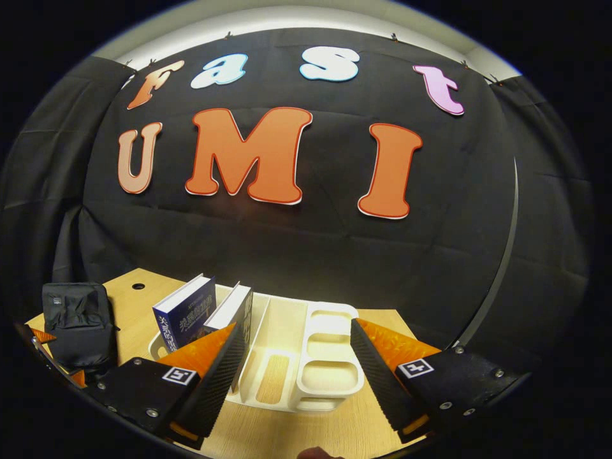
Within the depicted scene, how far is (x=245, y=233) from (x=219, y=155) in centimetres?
27.8

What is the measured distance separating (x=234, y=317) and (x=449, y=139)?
2.623 ft

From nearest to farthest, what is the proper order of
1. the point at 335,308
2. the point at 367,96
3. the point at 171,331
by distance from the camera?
the point at 171,331, the point at 335,308, the point at 367,96

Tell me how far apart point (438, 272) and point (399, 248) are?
21.7cm

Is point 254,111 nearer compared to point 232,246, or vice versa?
point 254,111

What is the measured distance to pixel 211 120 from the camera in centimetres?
49.0

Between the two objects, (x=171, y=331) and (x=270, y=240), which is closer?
(x=171, y=331)

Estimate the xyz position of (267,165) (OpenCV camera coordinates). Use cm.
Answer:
(-10.2, -19.9, 52.6)

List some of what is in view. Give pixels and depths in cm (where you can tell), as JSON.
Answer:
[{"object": "bookshelf", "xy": [326, 376]}, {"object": "schoolbag", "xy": [78, 325]}, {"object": "blue book", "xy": [186, 312], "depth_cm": 26.0}]

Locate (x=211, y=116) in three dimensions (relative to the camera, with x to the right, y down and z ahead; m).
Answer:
(-0.277, -0.398, 0.488)

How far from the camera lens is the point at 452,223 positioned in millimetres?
572

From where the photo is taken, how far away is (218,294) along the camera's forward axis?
397 millimetres

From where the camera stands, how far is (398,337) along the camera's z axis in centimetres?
10.6

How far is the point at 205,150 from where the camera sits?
51.7cm

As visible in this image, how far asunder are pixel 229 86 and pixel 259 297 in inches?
28.15

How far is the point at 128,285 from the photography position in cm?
52.7

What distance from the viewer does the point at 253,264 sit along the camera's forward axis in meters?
0.63

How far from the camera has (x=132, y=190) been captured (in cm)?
56.3
